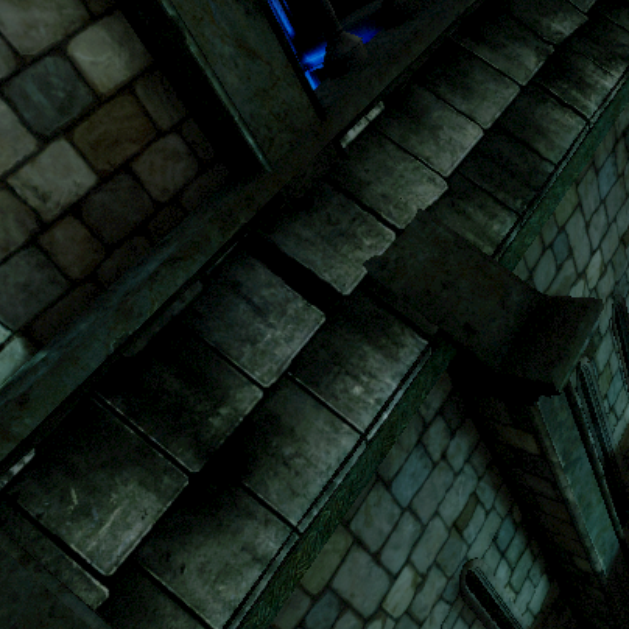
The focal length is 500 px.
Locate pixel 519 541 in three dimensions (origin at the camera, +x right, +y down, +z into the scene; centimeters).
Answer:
(201, 223, 476)

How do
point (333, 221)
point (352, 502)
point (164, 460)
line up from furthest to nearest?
point (333, 221), point (352, 502), point (164, 460)

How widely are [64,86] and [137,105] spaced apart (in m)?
0.41

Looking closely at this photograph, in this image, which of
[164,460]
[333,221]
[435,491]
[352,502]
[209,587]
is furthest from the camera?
[435,491]

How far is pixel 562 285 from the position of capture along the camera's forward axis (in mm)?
4727

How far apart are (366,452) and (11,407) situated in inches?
75.1

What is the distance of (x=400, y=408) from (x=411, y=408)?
108mm

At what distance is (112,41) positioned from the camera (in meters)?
2.99

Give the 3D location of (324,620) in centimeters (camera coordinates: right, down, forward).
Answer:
(7, 201, 313)

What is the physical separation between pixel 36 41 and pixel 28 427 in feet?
6.70

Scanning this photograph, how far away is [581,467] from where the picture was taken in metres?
4.13

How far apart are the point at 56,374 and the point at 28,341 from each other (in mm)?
461

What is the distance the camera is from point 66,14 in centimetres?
283

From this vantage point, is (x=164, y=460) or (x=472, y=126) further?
(x=472, y=126)

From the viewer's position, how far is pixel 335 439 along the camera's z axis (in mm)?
2815

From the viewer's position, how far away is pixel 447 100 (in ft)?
13.1

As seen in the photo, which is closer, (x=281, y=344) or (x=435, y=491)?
(x=281, y=344)

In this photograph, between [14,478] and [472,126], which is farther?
[472,126]

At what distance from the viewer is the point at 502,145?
3931 mm

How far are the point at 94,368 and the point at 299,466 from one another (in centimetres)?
123

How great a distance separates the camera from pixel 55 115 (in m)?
2.84

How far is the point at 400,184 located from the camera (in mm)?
3605

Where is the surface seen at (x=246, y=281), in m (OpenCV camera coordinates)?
(-0.42, -0.20, 3.11)
